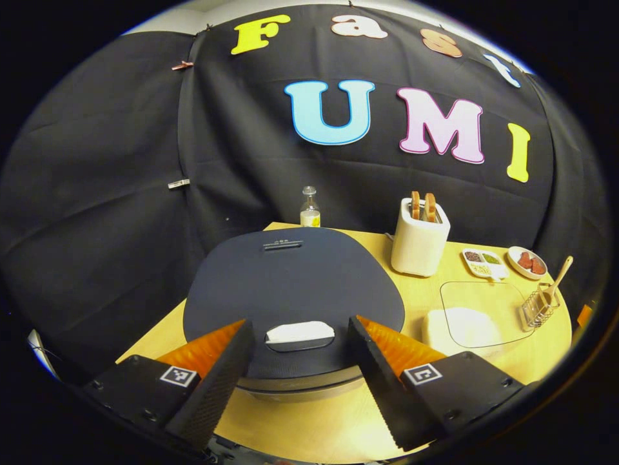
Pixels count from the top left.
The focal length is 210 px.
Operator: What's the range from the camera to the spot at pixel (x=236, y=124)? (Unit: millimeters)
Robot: I'd estimate 668 mm.
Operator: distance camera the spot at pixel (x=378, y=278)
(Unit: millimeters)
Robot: 204 mm, roughly.
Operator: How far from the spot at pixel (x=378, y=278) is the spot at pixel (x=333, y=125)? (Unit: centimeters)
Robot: Somewhere around 62 cm.
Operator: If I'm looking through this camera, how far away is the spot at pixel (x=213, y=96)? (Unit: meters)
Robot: 0.62 m.
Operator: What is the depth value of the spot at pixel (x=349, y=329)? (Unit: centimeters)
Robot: The depth is 14 cm.
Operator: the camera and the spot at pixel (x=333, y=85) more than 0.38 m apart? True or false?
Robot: True
